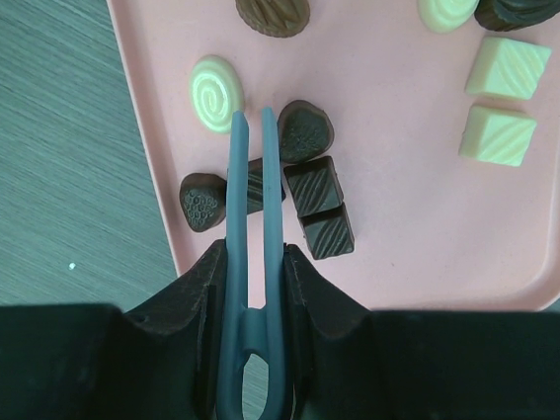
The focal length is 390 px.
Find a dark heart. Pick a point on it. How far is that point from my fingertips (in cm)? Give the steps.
Where the fingertips would meet: at (257, 249), depth: about 14.9 cm
Dark heart: at (303, 131), depth: about 18.7 cm
Forward = object depth - fingertip depth = 18.7 - 14.9 = 3.8 cm
Right of the fingertips: about 2.1 cm
Down from the fingertips: about -5.2 cm
Distance = sqrt(forward^2 + right^2 + down^2) = sqrt(3.8^2 + 2.1^2 + (-5.2)^2) = 6.8 cm
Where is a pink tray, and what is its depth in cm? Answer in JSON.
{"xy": [412, 234], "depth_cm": 21.9}
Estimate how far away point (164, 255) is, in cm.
23.7
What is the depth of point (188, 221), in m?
0.210
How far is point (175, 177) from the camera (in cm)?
21.4
